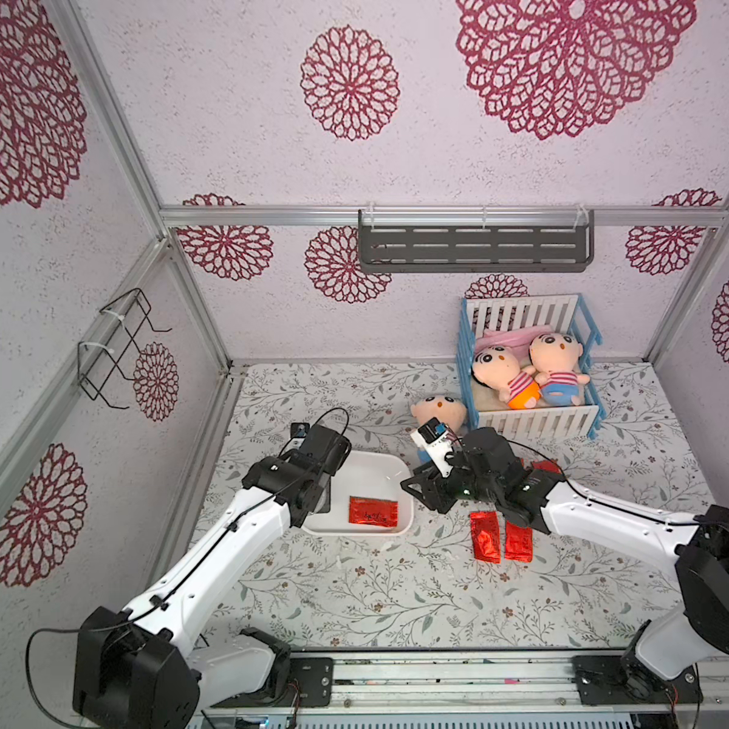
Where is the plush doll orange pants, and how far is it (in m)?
(495, 367), 1.045 m
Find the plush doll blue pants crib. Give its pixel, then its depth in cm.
(557, 355), 102.7 cm
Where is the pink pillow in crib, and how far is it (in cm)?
(517, 339), 113.6 cm
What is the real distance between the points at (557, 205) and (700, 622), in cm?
81.2
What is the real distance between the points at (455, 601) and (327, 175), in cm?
86.3
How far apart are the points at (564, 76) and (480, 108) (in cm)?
14.8
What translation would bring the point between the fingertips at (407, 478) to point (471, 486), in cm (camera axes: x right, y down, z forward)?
10.2, -0.4, -10.3
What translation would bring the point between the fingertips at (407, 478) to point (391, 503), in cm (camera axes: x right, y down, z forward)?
-3.7, 7.5, 12.9
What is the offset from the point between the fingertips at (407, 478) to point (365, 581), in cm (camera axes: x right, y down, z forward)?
-8.3, 20.6, 5.0
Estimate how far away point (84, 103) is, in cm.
76.3
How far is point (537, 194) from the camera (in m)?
0.940
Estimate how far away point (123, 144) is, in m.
0.824
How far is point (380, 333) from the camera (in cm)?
121.5
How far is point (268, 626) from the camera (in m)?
0.821
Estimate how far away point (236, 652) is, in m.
0.584
